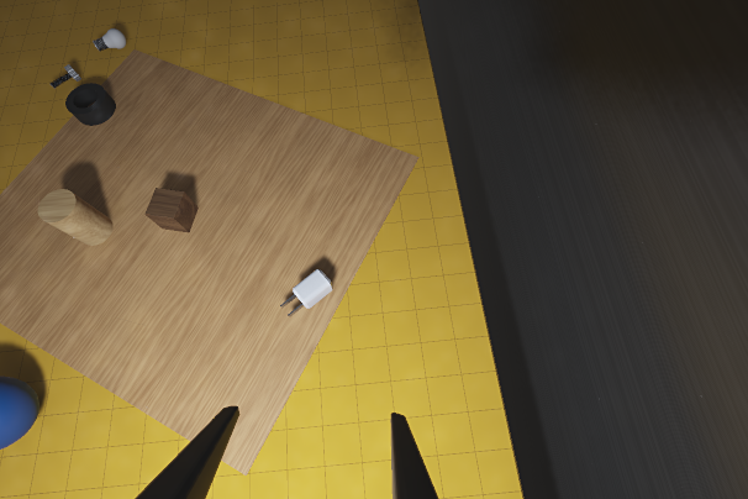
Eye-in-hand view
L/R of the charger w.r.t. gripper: Left
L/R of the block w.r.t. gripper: Left
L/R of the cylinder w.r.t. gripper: Left
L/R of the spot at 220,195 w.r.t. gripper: Left
